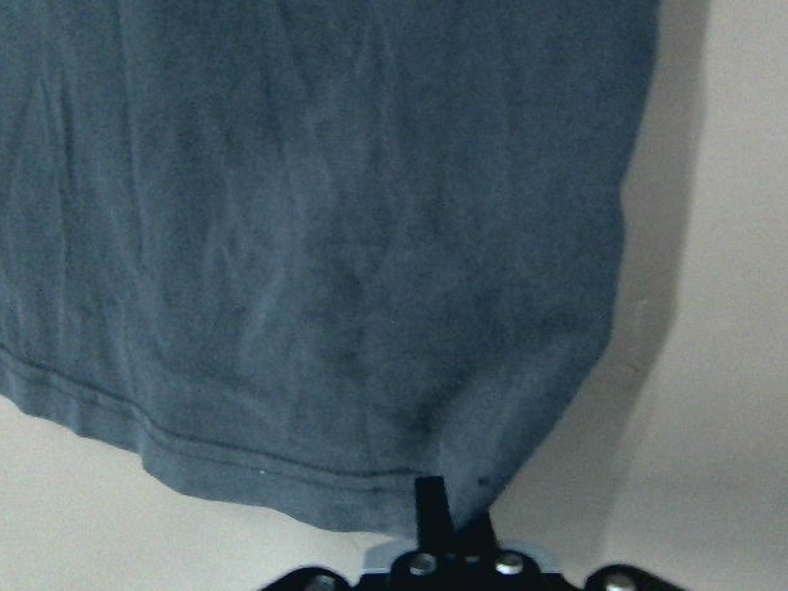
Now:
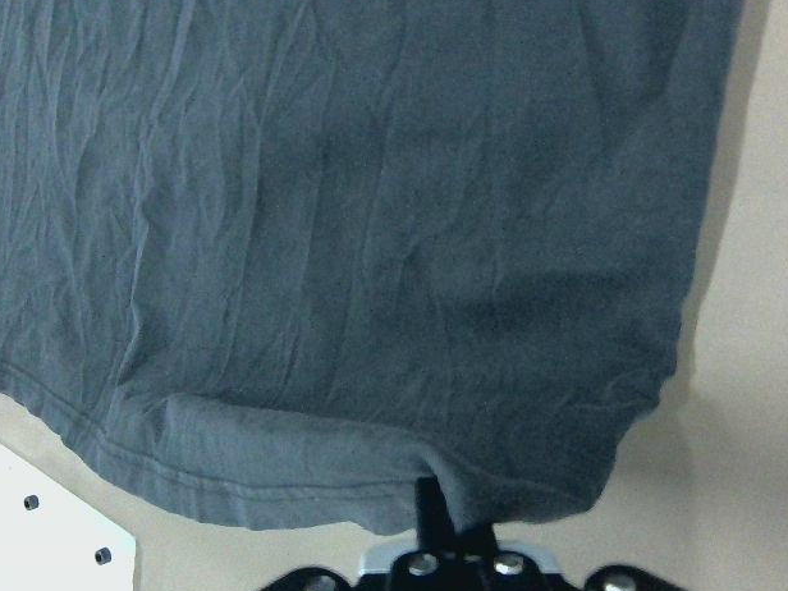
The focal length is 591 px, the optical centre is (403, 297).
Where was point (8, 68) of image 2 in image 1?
out of view
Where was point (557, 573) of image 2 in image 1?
on the gripper
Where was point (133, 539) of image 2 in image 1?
out of view
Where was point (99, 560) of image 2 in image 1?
out of view
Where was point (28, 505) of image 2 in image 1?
out of view
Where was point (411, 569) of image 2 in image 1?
on the gripper
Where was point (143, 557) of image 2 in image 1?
out of view
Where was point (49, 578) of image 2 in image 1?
out of view
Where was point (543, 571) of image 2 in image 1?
on the gripper
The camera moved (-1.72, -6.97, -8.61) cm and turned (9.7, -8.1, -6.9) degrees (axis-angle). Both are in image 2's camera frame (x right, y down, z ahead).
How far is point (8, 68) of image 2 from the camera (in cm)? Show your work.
Match in image 1: out of view, so can't triangulate
Estimated depth ≈ 40.1 cm
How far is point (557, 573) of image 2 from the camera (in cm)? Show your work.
Match in image 1: it moves with the camera, so can't triangulate
Estimated depth ≈ 10.9 cm
